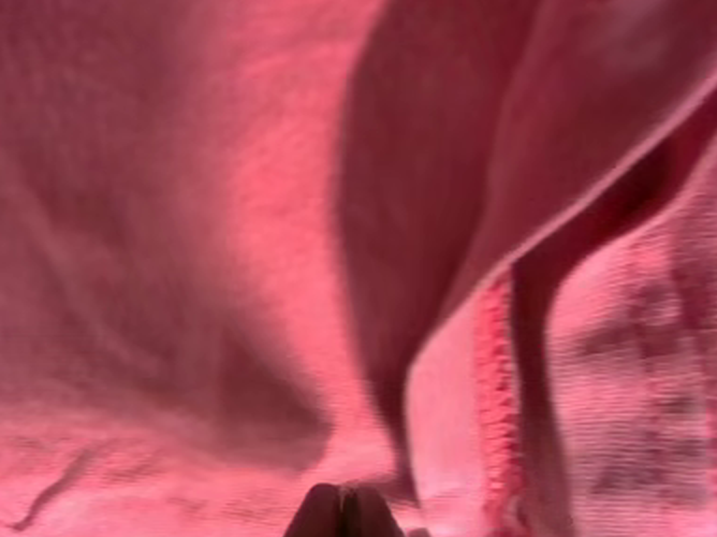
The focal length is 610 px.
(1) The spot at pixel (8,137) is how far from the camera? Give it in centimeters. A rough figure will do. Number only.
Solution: 7
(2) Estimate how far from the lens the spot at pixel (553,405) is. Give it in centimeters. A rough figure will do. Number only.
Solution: 9
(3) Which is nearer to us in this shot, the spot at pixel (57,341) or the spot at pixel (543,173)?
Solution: spot at pixel (543,173)
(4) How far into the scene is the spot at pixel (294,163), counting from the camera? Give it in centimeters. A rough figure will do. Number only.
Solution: 8
